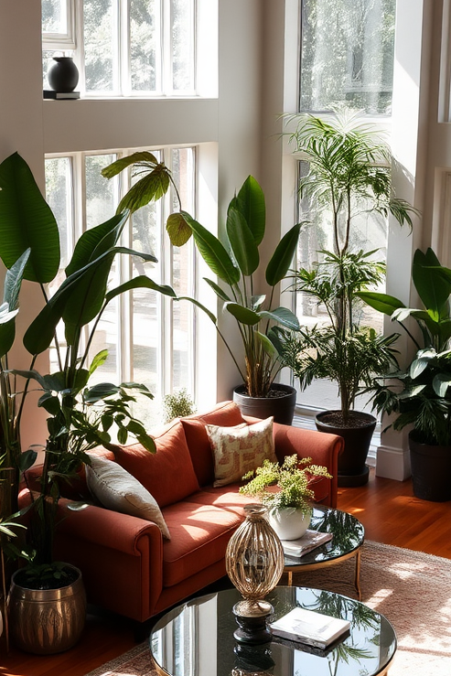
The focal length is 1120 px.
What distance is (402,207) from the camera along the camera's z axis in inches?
308

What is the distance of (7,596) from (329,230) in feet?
13.5

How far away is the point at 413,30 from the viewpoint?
25.3ft

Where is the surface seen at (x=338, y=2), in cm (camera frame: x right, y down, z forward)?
(84, -248, 830)

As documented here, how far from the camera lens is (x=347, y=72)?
8336mm

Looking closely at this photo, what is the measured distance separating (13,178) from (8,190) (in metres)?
0.06

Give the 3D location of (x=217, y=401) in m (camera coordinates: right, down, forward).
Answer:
(-0.06, 0.47, 8.32)

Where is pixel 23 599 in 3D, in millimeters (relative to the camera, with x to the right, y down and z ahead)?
(-978, 1267, 5426)

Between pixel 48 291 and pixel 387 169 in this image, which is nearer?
pixel 48 291

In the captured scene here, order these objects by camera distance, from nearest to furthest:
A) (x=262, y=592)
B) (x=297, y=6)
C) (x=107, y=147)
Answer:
(x=262, y=592) → (x=107, y=147) → (x=297, y=6)

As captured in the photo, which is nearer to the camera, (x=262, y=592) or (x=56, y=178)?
(x=262, y=592)

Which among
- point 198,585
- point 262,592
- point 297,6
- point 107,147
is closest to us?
point 262,592

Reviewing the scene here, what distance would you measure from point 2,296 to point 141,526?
1.54m

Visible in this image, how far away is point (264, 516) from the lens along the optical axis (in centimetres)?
482

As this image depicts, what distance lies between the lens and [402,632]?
573 cm

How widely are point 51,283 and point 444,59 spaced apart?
11.1 ft

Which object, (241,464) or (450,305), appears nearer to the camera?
(241,464)

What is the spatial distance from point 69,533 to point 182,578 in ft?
2.03

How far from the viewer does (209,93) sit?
317 inches

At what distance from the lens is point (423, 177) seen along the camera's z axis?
26.1 ft

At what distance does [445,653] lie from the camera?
551 cm

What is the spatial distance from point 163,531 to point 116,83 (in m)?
3.12

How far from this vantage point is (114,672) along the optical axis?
534cm
